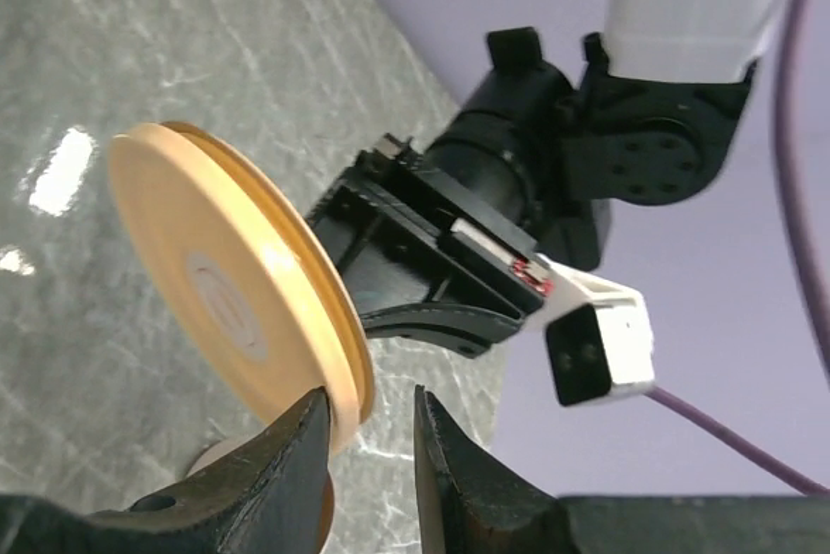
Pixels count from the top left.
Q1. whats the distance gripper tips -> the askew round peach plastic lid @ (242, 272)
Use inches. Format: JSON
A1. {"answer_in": 1.9}

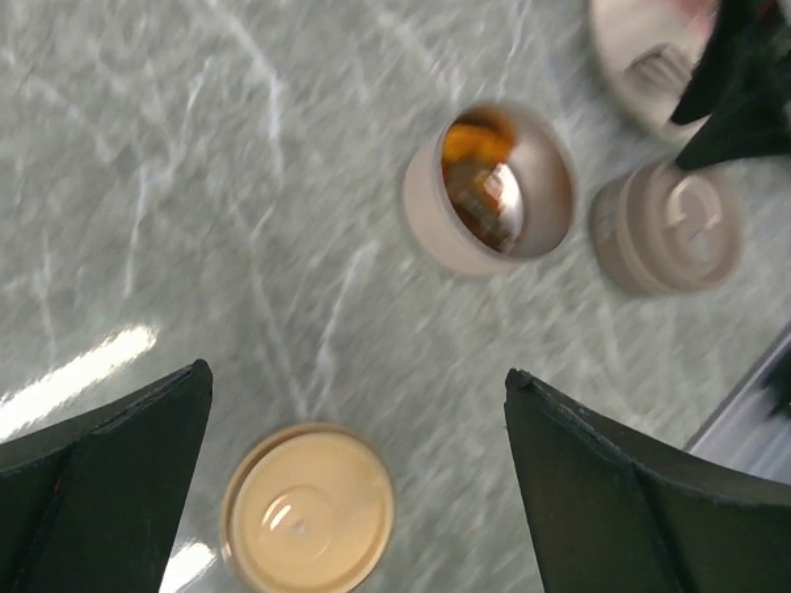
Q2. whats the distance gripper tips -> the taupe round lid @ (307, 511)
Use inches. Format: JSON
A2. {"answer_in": 8.2}

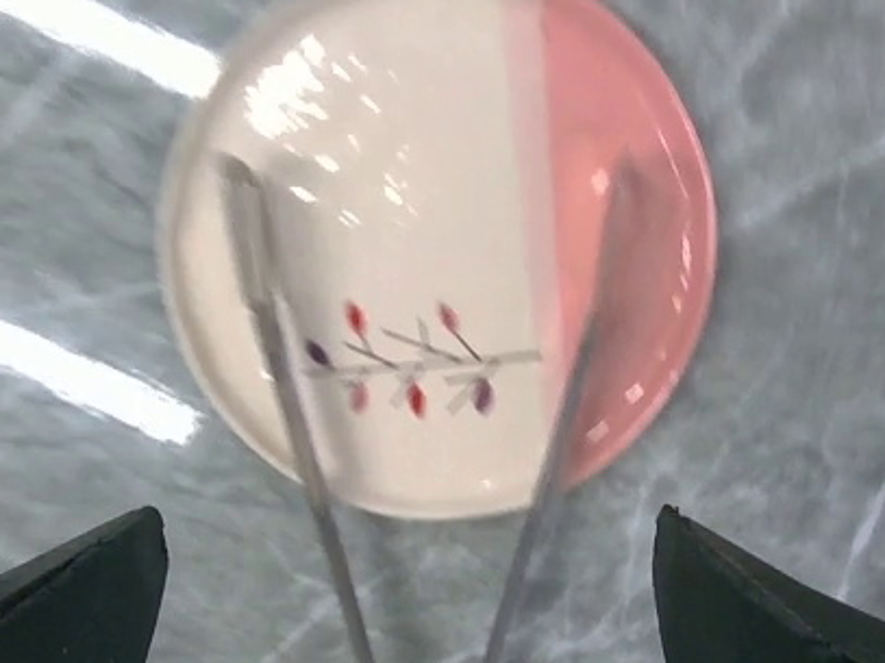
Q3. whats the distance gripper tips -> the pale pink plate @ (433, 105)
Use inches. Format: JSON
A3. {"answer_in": 8.6}

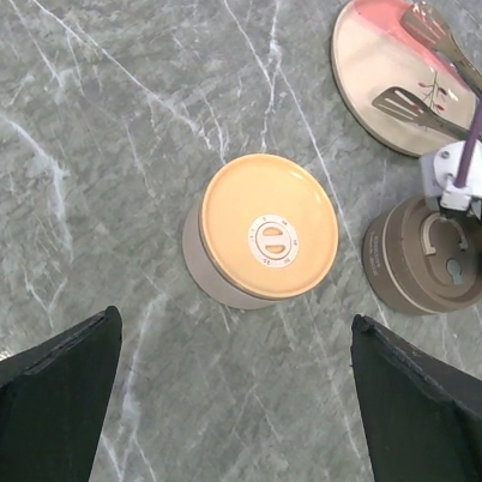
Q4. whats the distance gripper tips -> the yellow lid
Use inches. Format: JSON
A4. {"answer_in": 8.7}

